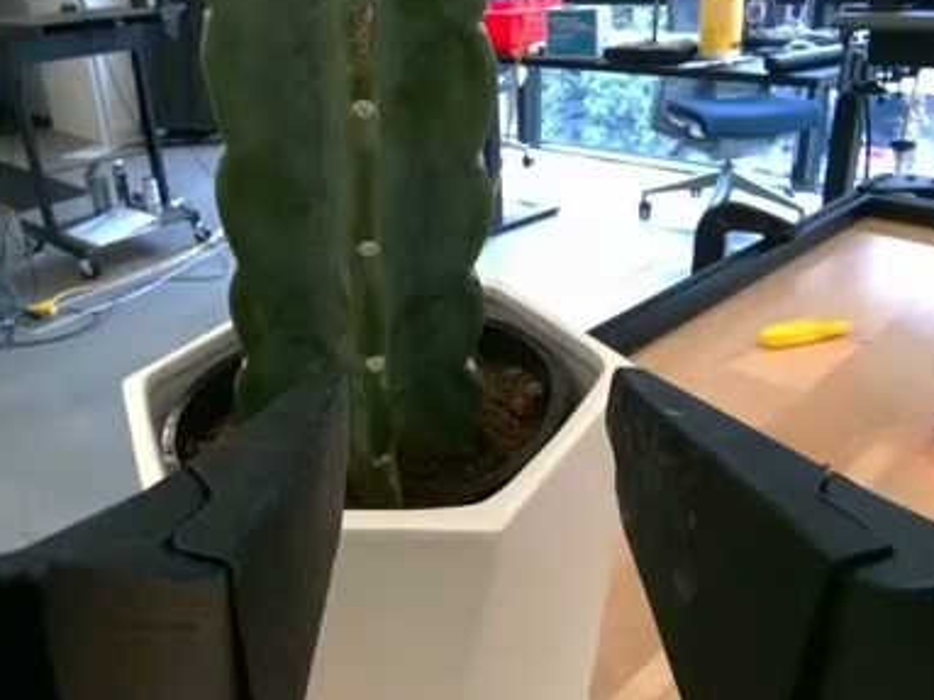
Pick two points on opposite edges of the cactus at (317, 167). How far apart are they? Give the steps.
Physical span ≈ 6.2 cm
Opposite edges: (220, 167), (481, 167)
Apparent span = 481 − 220 = 261 px
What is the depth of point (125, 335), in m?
2.540
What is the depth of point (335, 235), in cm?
18.1
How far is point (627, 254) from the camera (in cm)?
280.0
